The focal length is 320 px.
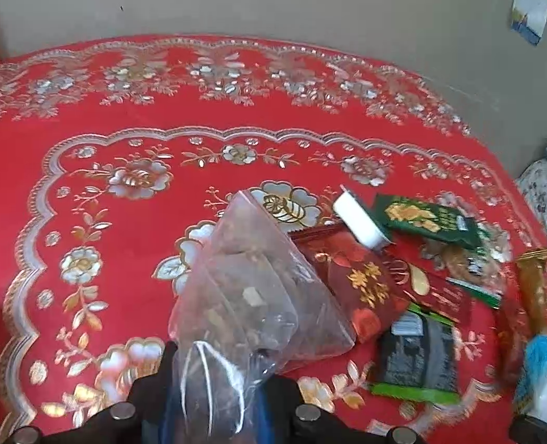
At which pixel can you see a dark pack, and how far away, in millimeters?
(416, 360), 165 millimeters

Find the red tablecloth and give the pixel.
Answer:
(111, 111)

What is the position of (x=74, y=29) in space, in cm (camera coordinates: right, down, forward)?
(-30.0, -34.0, 38.7)

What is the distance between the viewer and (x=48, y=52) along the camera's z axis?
37.1 cm

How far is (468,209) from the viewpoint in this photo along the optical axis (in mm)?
316

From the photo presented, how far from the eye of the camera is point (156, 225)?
0.654 ft

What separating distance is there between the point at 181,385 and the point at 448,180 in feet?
1.200

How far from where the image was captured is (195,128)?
279mm

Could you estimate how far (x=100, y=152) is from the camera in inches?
9.23

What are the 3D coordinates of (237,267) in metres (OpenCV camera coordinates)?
(-0.012, 0.016, 0.111)

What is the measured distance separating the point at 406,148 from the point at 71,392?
39.3cm

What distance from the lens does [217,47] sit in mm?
435

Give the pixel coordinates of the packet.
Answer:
(538,371)

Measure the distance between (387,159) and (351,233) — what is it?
15.1 cm

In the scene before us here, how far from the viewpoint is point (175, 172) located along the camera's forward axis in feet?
0.776

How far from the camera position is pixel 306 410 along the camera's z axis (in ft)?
0.240

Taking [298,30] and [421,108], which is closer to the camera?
[421,108]

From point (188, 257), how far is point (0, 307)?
12.5 centimetres

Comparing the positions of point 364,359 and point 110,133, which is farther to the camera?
point 110,133

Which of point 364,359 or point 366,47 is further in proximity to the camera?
point 366,47
